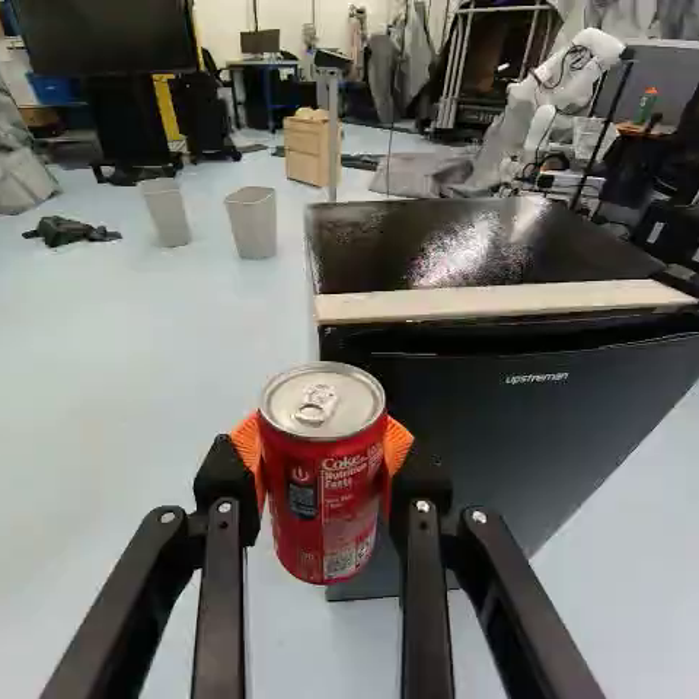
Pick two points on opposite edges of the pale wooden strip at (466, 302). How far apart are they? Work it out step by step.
Actual size ≈ 42.6 cm
Opposite edges: (316, 309), (683, 292)
Apparent size = sqrt((683 - 316)^2 + (309 - 292)^2) = 367 px
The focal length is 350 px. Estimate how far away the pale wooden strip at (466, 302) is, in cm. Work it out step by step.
Depth = focal length * actual size / apparent size = 350 * 42.6 / 367 = 40.6 cm
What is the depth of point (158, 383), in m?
1.392
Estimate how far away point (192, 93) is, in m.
3.937
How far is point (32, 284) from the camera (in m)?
2.029
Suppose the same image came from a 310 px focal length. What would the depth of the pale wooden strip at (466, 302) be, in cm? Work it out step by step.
Depth = focal length * actual size / apparent size = 310 * 42.6 / 367 = 36.0 cm
